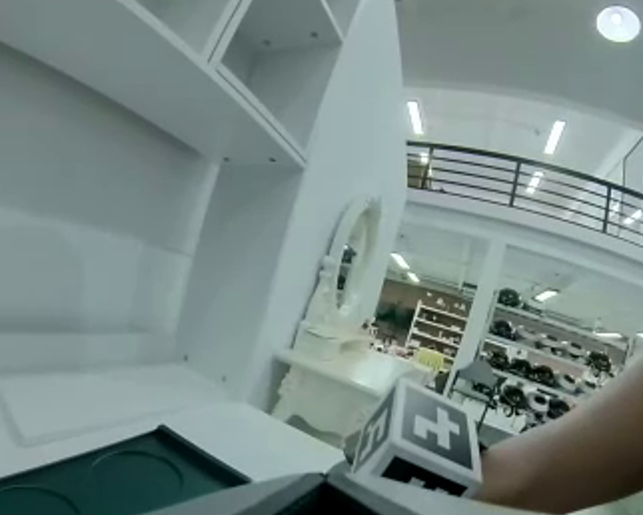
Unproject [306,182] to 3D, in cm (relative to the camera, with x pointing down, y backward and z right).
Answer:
(-16.0, -65.0, -3.1)

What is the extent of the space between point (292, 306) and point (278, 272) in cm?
60.3

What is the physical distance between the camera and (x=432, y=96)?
4.677 meters

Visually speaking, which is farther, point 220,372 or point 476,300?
point 476,300

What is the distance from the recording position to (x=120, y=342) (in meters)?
0.538

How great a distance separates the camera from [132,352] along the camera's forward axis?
0.561 meters

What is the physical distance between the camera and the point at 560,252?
3350 mm

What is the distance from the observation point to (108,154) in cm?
50.3

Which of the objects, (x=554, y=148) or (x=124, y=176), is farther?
(x=554, y=148)

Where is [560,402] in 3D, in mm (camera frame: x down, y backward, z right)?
(1772, -3093, 3228)

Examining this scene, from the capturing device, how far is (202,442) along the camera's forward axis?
1.259ft

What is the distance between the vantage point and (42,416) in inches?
11.05

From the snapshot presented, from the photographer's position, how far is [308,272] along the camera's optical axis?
1.267 m

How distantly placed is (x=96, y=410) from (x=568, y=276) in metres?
4.973

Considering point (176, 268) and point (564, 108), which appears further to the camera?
point (564, 108)

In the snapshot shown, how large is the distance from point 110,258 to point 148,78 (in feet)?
1.116

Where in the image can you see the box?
[58,508]

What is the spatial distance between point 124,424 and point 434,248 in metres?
4.600
